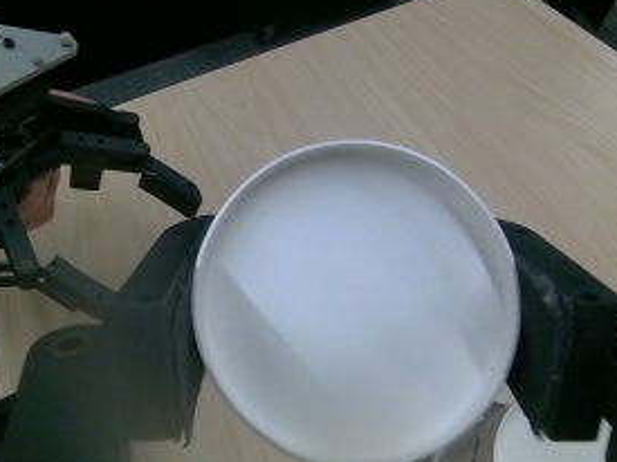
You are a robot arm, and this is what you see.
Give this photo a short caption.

Robot gripper holding a round white object

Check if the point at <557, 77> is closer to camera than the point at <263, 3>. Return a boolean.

true

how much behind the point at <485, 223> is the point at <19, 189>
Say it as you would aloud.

sixteen centimetres

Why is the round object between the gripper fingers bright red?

It isn't red; it's white.

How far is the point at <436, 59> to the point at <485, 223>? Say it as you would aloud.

forty-four centimetres

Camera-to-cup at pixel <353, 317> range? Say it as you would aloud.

eight centimetres

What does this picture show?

A round white object, seen from above, is held between two black gripper fingers over a light wooden table, with another black robot gripper at the left.

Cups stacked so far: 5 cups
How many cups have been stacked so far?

5 cups

